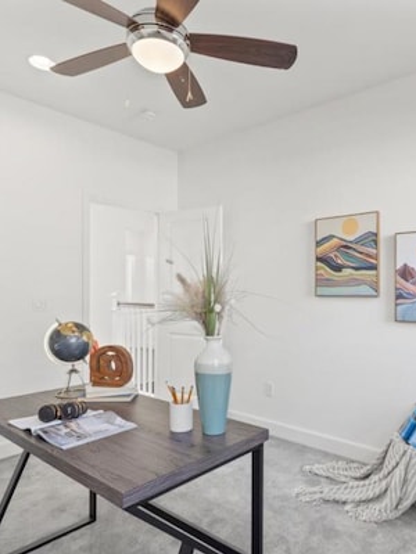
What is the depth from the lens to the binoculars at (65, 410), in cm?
165.7
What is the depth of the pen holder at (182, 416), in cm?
156.9
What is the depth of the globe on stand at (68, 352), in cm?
195.6
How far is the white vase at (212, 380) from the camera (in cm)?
152.1
